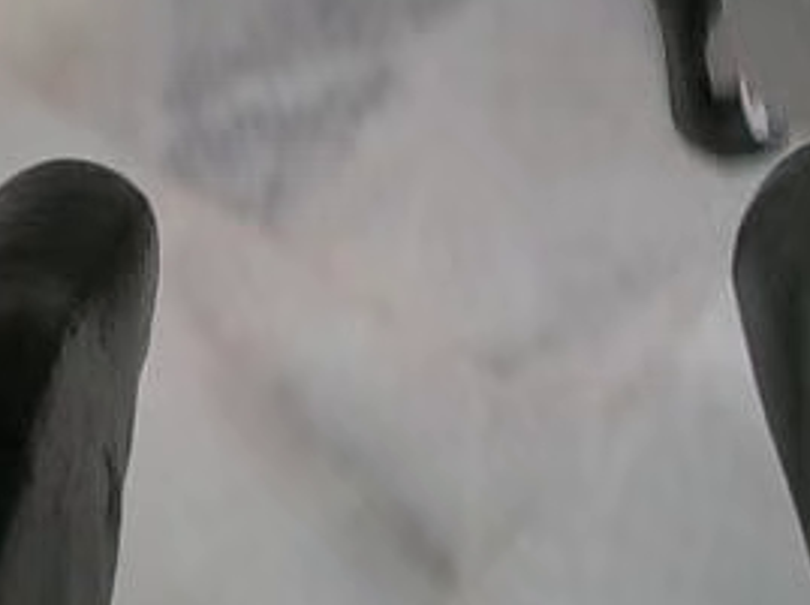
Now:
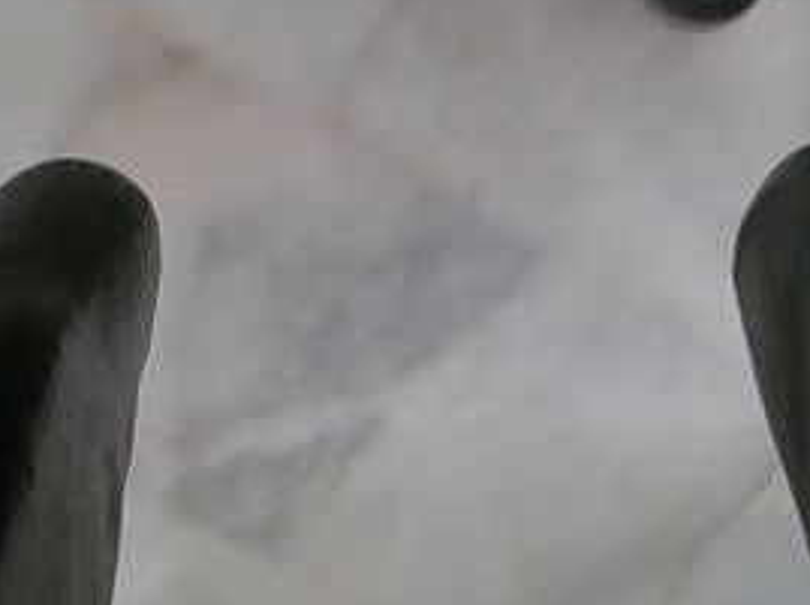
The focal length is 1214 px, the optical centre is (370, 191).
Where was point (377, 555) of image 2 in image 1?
[385, 235]
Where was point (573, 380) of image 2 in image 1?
[607, 33]
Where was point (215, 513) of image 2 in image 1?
[212, 180]
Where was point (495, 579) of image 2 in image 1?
[511, 266]
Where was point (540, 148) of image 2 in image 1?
out of view
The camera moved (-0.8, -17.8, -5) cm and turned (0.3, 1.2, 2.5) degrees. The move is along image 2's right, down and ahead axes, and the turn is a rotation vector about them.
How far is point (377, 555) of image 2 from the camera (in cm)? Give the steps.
Match in image 1: (385, 235)
Lens distortion: small
Corrected for the turn = (385, 235) rotated by (-0.3, -1.2, -2.5) degrees = (362, 241)
Shift in y = 241 - 555 = -314 px
Pixels from centre = 241 - 191 = 50 px
Depth = (focal length * move down - pixels from centre * move ahead) / shift = (1214 * (-17.8) - 50 * (-5)) / (-314) = (-21609.2 - (-250)) / (-314) = -21359.2 / (-314) = 68.0 cm
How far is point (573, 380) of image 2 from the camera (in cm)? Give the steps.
Match in image 1: (607, 33)
Lens distortion: small
Corrected for the turn = (607, 33) rotated by (-0.3, -1.2, -2.5) degrees = (574, 30)
Shift in y = 30 - 380 = -350 px
Pixels from centre = 30 - 191 = -161 px
Depth = (focal length * move down - pixels from centre * move ahead) / shift = (1214 * (-17.8) - (-161) * (-5)) / (-350) = (-21609.2 - 805) / (-350) = -22414.2 / (-350) = 64.0 cm
